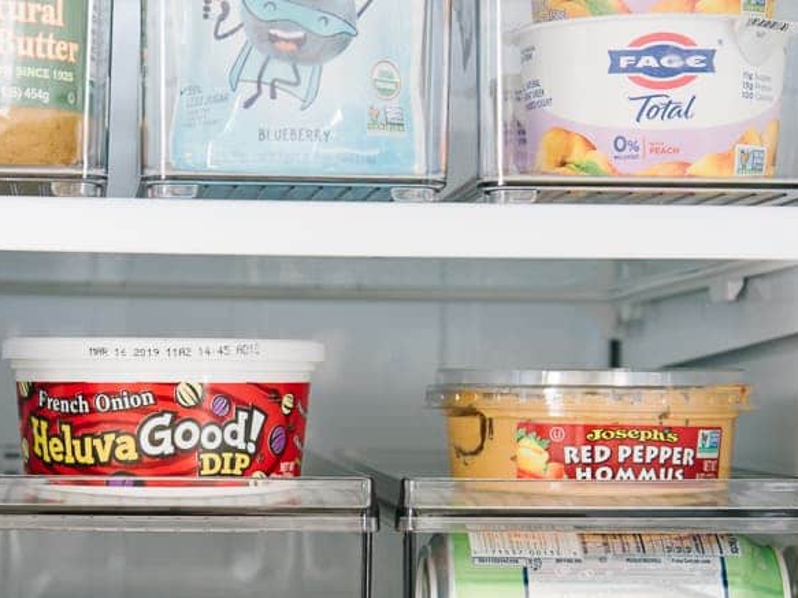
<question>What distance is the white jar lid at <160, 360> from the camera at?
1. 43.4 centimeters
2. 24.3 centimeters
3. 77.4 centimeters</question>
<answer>3.</answer>
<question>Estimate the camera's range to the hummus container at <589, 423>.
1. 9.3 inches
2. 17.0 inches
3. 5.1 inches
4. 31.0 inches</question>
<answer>4.</answer>
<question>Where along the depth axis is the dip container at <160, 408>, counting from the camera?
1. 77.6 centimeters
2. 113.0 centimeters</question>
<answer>1.</answer>
